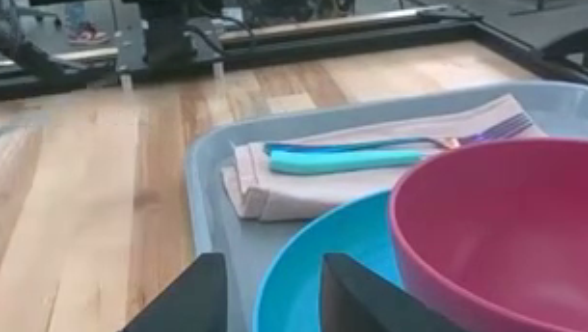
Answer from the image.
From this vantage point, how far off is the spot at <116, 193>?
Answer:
47.8 cm
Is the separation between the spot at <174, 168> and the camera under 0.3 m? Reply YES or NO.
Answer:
NO
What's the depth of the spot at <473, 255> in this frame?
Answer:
32.3 cm
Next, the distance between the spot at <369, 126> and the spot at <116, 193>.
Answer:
21.7 cm
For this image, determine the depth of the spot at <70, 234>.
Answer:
42.8 cm
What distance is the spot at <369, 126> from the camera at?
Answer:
54.1 cm
